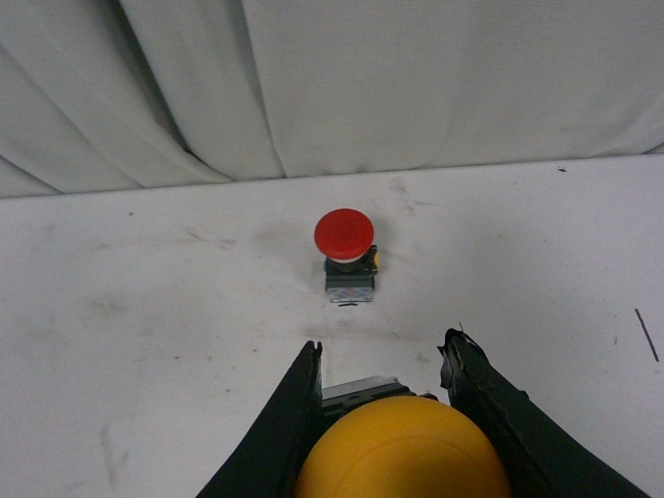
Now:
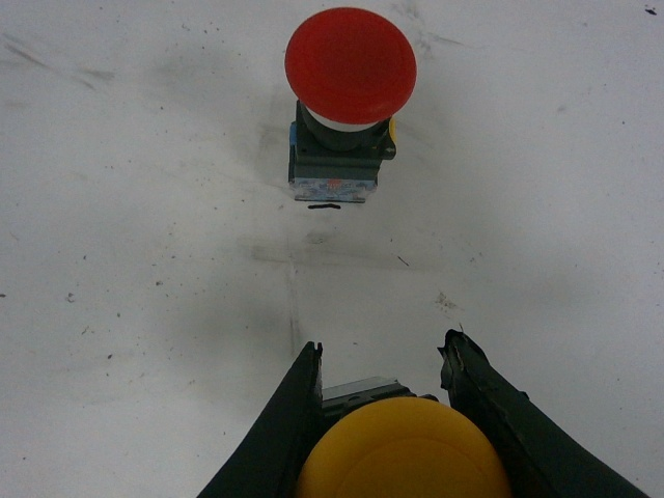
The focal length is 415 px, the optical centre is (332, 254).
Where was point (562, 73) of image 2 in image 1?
[500, 214]
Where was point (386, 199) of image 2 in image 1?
[385, 299]
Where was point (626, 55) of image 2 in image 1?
[545, 199]
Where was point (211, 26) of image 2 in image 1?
[286, 210]
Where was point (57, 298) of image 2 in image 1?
[203, 359]
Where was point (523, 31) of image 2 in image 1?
[473, 192]
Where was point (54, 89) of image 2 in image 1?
[206, 251]
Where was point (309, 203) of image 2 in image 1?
[339, 303]
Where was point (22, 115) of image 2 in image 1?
[191, 265]
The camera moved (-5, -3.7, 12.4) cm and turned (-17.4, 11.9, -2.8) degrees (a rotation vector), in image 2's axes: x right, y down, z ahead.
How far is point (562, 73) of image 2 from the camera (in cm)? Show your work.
Same point in image 1: (500, 214)
Lens distortion: small
Corrected for the turn = (500, 214) rotated by (17.4, -11.9, 2.8) degrees = (419, 92)
Parallax in x = 419 - 562 = -143 px
Pixels from centre = 419 - 332 = 87 px
Depth = (focal length * move right - pixels from centre * move ahead) / parallax = (415 * (-5) - 87 * 12.4) / (-143) = (-2075 - 1078.8) / (-143) = -3153.8 / (-143) = 22.1 cm
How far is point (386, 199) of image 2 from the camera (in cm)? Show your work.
Same point in image 1: (385, 299)
Lens distortion: small
Corrected for the turn = (385, 299) rotated by (17.4, -11.9, 2.8) degrees = (299, 172)
Parallax in x = 299 - 386 = -87 px
Pixels from centre = 299 - 332 = -33 px
Depth = (focal length * move right - pixels from centre * move ahead) / parallax = (415 * (-5) - (-33) * 12.4) / (-87) = (-2075 - (-409.2)) / (-87) = -1665.8 / (-87) = 19.1 cm
